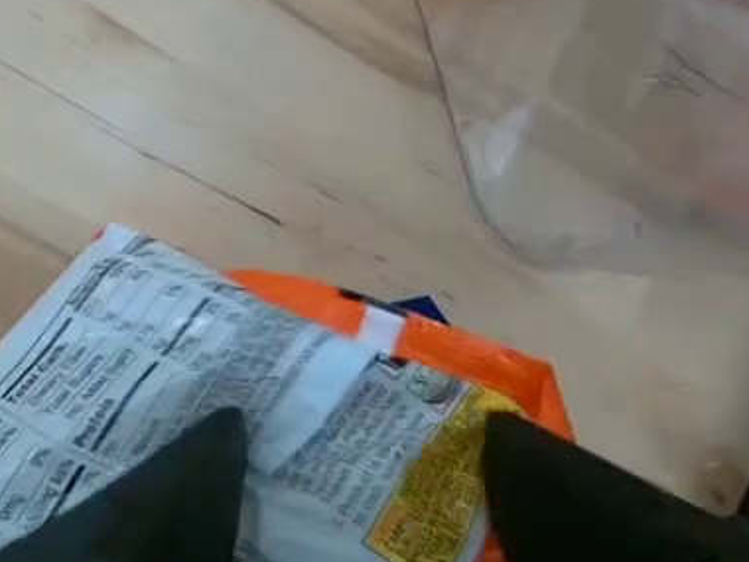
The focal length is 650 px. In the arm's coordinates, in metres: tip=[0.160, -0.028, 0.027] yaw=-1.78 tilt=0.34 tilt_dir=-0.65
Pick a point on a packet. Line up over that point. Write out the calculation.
Packet: at (255, 383)
Going straight down, the gripper lands at: (368, 439)
Gap right in the image ≈ -0.020 m
Gap up in the image ≈ 0.011 m
Image right, in the arm's axes = (cos(yaw), sin(yaw)) = (cos(-1.78), sin(-1.78)) = (-0.208, -0.978)
Image up, in the arm's axes = (-sin(yaw), cos(yaw)) = (0.978, -0.208)
Move = gap right * image right + gap up * image up = -0.020 * (-0.208, -0.978) + 0.011 * (0.978, -0.208) = (0.015, 0.017) m
Target = tip + move = (0.160, -0.028) + (0.015, 0.017) = (0.175, -0.011) m
Length of the move = sqrt(0.015^2 + 0.017^2) = 0.023 m
Already lined up (within 0.02 m)? 0.023 >= 0.02, so no
